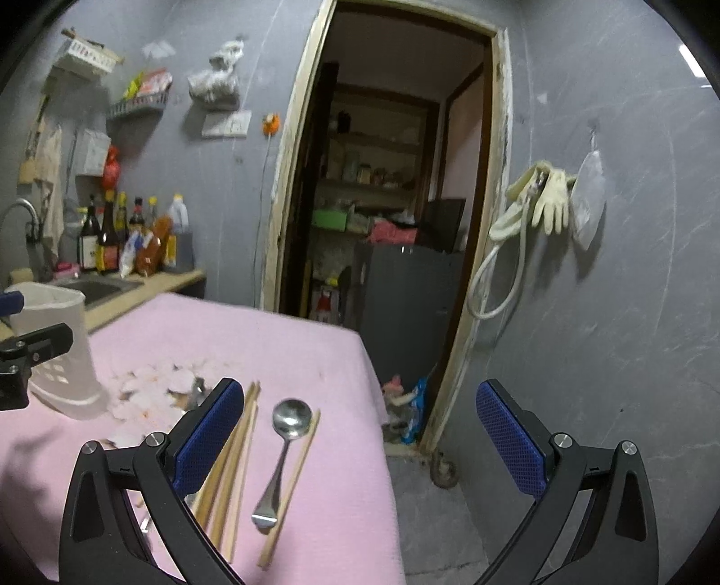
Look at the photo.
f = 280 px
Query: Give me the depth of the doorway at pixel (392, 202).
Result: About 203.2 centimetres
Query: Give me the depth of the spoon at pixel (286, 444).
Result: About 23.7 centimetres
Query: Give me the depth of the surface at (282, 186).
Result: About 78.7 centimetres
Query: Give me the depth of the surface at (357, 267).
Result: About 148.5 centimetres
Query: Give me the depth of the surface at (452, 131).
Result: About 159.0 centimetres
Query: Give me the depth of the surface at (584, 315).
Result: About 52.0 centimetres
